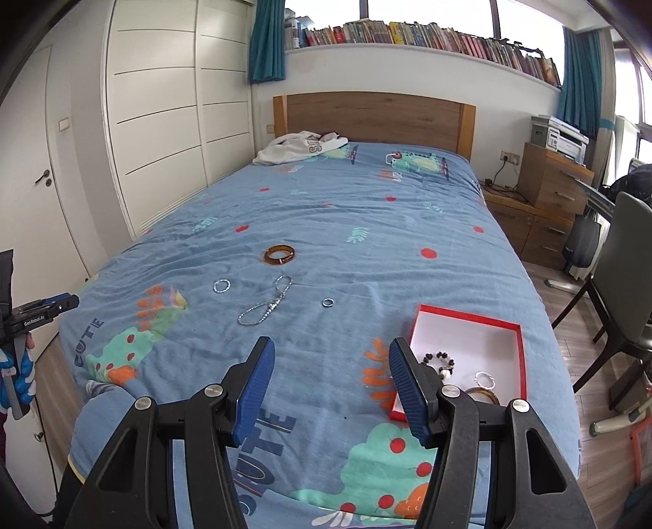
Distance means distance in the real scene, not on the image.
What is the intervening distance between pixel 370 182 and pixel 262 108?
1.47m

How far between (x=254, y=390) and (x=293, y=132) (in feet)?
6.94

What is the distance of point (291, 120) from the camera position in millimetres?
1737

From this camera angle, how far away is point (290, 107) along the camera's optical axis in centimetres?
167.4

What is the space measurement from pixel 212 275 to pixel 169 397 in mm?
314

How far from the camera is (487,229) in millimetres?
786

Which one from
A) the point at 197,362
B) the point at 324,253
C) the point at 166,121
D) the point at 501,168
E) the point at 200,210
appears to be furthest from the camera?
the point at 501,168

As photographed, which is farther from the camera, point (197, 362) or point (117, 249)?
point (117, 249)

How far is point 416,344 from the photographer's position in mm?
400

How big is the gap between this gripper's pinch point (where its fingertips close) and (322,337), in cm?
29.3

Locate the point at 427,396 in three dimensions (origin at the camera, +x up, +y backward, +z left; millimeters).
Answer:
(-40, -74, -32)

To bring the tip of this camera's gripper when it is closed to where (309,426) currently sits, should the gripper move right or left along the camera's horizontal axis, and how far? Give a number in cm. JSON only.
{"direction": "left", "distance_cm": 3.1}

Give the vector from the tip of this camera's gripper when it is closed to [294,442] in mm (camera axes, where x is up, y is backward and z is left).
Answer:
(-184, -155, 51)

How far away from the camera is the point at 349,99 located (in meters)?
1.52

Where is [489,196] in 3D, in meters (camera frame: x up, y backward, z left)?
(0.529, -1.340, -1.020)

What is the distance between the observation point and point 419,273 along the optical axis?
55.1 cm

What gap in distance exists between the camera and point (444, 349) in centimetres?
38.6

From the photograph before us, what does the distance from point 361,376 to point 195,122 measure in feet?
5.80

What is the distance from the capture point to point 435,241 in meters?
0.68

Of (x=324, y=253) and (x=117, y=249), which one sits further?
(x=117, y=249)

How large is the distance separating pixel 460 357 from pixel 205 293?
1.728 feet

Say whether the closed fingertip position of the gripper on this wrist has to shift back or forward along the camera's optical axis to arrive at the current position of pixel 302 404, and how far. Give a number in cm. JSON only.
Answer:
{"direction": "forward", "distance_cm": 19.7}

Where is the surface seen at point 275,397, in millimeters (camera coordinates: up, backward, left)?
(-176, -334, 82)

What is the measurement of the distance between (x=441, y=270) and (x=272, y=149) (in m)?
1.47

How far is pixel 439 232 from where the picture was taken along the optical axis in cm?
72.2

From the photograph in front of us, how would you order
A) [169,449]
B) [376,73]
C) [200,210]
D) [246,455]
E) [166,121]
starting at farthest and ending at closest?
1. [376,73]
2. [166,121]
3. [200,210]
4. [246,455]
5. [169,449]

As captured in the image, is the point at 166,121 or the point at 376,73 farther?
the point at 376,73
